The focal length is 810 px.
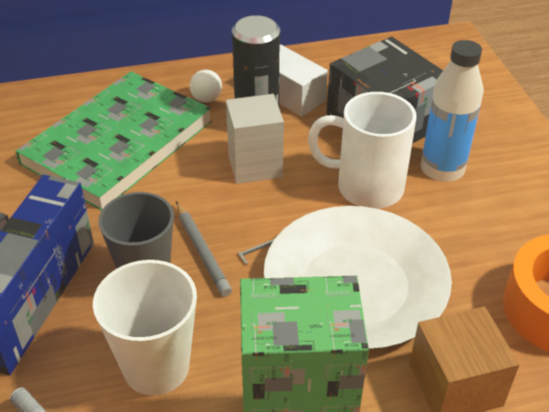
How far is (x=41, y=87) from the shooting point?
3.378ft

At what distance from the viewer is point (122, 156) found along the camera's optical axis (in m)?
0.903

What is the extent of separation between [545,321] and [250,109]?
14.54 inches

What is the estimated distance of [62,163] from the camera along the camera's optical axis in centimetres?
89.4

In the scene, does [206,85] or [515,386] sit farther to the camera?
[206,85]

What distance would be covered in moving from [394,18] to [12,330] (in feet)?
2.498

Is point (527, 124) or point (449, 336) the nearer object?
point (449, 336)

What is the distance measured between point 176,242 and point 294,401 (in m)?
0.291

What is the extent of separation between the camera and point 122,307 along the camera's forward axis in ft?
2.306

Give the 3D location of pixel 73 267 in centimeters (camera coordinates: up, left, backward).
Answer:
(-6.1, 19.9, -79.9)

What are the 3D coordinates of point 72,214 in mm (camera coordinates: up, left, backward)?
(-8, 193, -773)

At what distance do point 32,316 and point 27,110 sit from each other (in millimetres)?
348

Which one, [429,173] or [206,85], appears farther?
[206,85]

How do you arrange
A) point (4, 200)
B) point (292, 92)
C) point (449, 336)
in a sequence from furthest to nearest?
point (292, 92) > point (4, 200) > point (449, 336)

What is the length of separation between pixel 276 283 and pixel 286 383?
0.072 m

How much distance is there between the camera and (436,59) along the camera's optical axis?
1079 mm

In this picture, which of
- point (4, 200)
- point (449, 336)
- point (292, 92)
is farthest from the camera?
point (292, 92)

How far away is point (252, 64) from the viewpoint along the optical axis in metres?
0.891

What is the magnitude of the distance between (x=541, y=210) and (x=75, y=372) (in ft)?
1.678

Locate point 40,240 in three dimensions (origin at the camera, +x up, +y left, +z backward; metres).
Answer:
(-0.031, 0.209, -0.722)

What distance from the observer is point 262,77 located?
904 mm

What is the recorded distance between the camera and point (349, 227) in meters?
0.839

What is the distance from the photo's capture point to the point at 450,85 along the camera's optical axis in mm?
828
